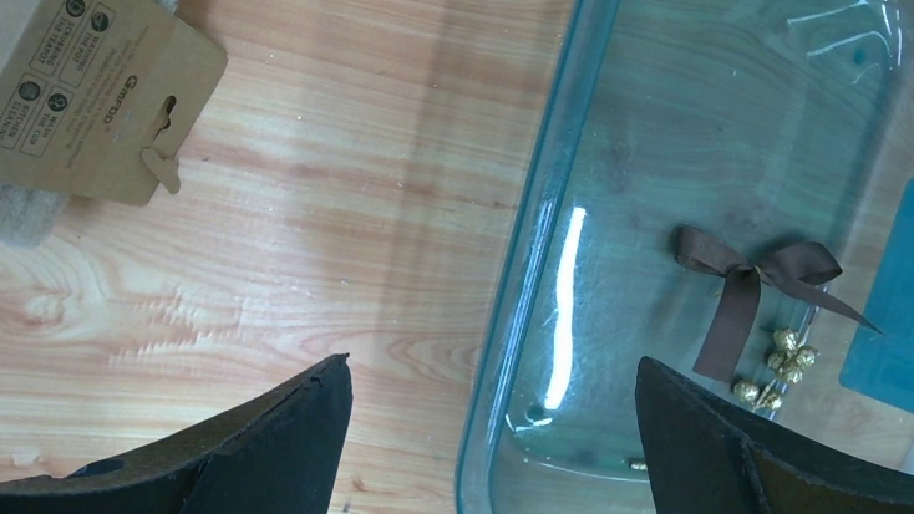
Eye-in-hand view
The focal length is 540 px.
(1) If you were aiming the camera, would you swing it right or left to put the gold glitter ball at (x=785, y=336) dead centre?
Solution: right
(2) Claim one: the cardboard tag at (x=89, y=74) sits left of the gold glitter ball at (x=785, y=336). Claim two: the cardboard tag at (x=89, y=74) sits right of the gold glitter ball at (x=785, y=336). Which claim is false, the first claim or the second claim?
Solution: the second claim
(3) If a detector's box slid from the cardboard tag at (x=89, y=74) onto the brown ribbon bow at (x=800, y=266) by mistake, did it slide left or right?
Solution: right
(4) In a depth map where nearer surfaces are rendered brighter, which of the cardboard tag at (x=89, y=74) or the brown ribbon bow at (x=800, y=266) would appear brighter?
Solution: the cardboard tag
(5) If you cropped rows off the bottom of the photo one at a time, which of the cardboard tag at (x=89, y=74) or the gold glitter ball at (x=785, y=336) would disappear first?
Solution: the gold glitter ball
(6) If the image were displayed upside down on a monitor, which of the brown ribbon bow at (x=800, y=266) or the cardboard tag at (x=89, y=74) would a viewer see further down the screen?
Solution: the cardboard tag
